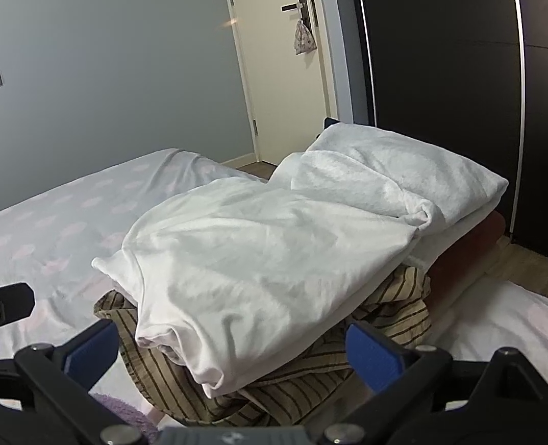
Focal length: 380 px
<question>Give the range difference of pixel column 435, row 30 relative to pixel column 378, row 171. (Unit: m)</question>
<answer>0.826 m</answer>
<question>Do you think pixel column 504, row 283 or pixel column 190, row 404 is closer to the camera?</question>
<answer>Pixel column 190, row 404</answer>
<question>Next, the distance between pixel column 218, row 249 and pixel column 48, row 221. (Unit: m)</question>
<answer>0.918 m</answer>
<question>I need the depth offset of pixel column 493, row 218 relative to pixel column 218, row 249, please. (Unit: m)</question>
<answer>0.186 m</answer>
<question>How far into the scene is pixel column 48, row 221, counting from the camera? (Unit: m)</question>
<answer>1.013 m</answer>
